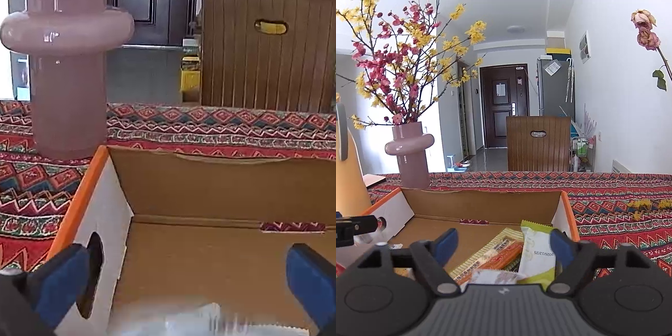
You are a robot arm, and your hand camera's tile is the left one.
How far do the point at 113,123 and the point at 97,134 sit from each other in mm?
94

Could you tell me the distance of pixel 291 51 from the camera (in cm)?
111.2

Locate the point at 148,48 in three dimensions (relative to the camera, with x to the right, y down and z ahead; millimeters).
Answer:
(-218, -1284, 4451)

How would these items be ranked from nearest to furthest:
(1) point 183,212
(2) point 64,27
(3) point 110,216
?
(3) point 110,216
(1) point 183,212
(2) point 64,27

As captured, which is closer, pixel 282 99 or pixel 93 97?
pixel 93 97

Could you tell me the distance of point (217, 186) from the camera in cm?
34.4

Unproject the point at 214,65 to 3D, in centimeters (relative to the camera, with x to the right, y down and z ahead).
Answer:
(12.9, -28.5, 114.8)

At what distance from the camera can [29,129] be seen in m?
0.547

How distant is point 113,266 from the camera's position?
11.41 inches

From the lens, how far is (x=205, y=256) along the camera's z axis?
1.060 feet

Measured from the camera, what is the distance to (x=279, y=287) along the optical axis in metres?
0.294

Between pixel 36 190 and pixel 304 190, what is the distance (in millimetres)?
250

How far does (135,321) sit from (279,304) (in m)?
0.099

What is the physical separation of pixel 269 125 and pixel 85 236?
1.303 ft

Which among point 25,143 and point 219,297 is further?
point 25,143

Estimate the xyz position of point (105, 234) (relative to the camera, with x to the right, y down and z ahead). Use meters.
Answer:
(-0.043, 0.047, 0.292)

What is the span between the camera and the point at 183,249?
0.330 meters

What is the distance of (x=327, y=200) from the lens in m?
0.343

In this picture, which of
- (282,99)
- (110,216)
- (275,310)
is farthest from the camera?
(282,99)

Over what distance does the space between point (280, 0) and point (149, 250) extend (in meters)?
0.976

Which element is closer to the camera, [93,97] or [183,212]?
[183,212]

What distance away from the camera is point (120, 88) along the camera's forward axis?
10.684 feet
